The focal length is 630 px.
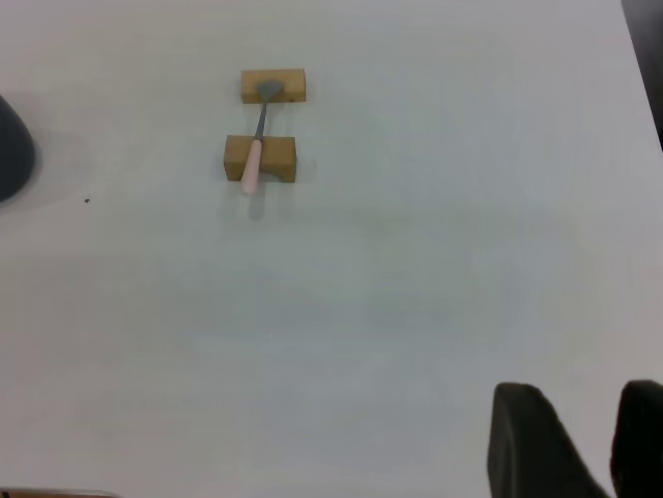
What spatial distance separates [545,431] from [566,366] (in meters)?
0.42

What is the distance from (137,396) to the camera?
0.47 metres

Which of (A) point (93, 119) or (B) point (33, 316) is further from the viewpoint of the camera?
(A) point (93, 119)

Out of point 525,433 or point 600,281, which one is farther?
point 600,281

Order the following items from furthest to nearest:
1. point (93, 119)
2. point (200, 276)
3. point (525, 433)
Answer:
point (93, 119), point (200, 276), point (525, 433)

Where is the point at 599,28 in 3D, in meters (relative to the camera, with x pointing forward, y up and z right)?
(0.664, 0.236, 0.285)

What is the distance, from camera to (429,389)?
0.47m

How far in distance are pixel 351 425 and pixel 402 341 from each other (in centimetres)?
7.7

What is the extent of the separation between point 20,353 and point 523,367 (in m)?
0.38

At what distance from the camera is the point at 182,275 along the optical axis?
518mm

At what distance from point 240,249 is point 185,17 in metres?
0.28

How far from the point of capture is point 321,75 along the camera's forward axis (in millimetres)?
627

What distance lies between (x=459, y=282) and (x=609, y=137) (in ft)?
0.71

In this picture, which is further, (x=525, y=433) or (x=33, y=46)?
(x=33, y=46)

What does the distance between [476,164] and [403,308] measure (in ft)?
0.53

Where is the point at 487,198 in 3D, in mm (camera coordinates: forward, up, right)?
(559, 49, 143)

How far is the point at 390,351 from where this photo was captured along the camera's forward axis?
0.49 m

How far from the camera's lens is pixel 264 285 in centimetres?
51.5

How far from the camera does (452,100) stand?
61.4 centimetres

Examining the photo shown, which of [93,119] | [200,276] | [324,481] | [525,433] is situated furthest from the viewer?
[93,119]

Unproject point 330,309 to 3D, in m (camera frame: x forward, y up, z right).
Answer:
(0.506, -0.044, 0.004)

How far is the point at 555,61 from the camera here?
64.0 cm

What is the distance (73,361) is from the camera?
482 millimetres
